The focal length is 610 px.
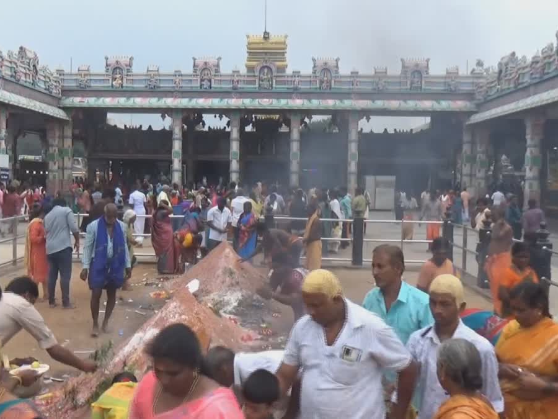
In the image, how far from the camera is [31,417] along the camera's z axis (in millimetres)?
2023

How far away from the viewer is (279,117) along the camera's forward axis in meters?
28.7

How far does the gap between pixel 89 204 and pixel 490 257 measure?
12.5m

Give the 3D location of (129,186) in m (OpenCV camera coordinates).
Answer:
(-7.53, -1.15, 30.27)

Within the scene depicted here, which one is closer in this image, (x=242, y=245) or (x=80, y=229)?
(x=242, y=245)

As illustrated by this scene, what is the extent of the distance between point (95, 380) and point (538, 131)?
1867 centimetres

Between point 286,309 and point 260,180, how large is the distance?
71.4 ft

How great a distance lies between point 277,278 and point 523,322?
2657mm

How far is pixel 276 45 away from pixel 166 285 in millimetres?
26947

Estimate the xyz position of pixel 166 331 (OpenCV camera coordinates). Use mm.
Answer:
(-385, 415, 2065)

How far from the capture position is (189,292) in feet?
18.7

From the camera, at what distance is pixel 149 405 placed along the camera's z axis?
6.97 ft

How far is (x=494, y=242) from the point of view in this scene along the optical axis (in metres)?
7.13

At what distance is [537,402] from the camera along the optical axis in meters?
2.98

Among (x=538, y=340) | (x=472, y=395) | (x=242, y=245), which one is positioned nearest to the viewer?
(x=472, y=395)

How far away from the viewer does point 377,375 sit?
2.73 metres

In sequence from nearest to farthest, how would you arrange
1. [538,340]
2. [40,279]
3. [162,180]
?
1. [538,340]
2. [40,279]
3. [162,180]

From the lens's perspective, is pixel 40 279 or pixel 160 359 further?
pixel 40 279

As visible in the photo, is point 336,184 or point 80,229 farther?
point 336,184

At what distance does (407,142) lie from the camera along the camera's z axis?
1178 inches

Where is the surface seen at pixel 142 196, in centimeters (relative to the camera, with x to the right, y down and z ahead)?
(-319, -31, 1412)

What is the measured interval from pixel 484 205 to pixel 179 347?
11.6 metres

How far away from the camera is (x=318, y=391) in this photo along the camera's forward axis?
8.75 ft
